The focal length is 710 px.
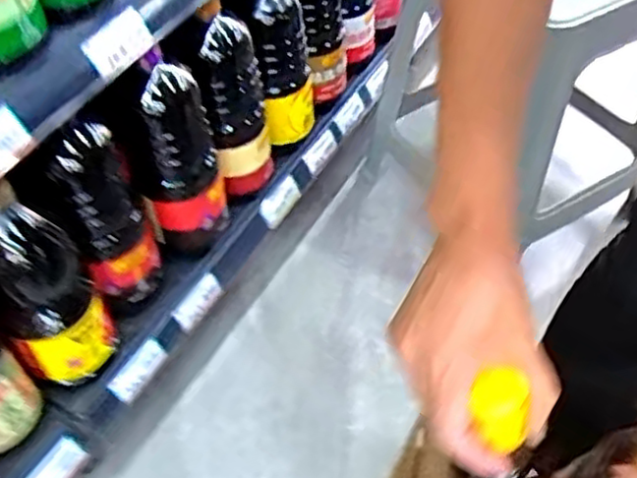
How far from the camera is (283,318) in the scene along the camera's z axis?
3.471ft

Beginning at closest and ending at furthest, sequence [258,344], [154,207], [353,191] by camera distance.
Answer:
[154,207], [258,344], [353,191]

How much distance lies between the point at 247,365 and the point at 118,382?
220 millimetres

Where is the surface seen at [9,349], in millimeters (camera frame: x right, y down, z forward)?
(-311, 111, 721)

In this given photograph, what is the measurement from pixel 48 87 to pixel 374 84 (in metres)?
0.644

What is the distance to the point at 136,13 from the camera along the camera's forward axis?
713mm

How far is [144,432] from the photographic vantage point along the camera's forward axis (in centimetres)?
94.4

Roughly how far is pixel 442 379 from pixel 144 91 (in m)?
0.530

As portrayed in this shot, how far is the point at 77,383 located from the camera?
2.668 feet

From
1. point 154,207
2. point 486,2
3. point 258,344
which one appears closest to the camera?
point 486,2

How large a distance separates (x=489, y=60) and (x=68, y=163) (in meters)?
0.489

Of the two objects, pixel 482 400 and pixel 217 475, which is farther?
pixel 217 475

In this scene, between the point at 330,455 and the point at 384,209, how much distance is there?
41.9 centimetres

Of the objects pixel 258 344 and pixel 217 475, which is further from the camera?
pixel 258 344

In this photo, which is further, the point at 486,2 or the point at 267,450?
the point at 267,450

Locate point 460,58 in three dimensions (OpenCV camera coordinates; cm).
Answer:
(7.4, -9.3, 36.5)

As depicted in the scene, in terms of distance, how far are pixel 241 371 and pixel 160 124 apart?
1.258ft

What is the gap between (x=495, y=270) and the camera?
374 millimetres

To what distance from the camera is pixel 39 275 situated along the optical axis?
68.8 cm

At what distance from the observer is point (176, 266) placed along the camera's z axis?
904 millimetres

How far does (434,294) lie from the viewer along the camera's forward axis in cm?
38.2

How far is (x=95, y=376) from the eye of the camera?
2.699 feet

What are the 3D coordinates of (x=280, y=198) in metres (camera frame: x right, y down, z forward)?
(-0.054, -0.058, 1.015)
